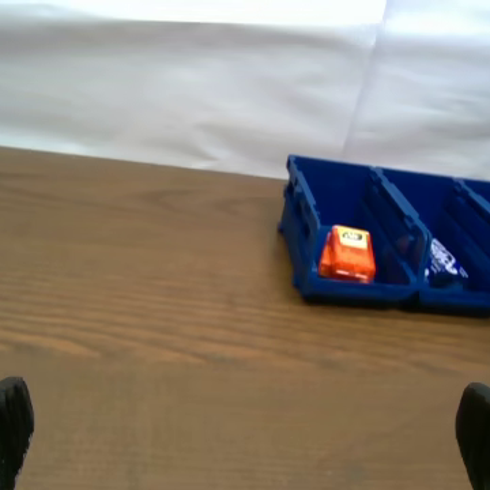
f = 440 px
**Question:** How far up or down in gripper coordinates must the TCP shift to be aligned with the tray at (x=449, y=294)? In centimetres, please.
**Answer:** down by 13.8cm

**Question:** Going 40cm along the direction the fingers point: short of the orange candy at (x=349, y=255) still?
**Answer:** nope

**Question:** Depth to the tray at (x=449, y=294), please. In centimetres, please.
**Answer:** 38.8cm

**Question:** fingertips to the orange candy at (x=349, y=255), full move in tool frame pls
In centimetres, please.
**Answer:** right by 8.2cm, then down by 10.7cm, then forward by 28.0cm

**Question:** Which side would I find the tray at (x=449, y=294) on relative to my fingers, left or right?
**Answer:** right

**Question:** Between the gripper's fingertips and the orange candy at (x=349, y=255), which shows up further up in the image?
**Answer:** the orange candy at (x=349, y=255)

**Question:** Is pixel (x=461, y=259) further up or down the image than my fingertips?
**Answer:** up

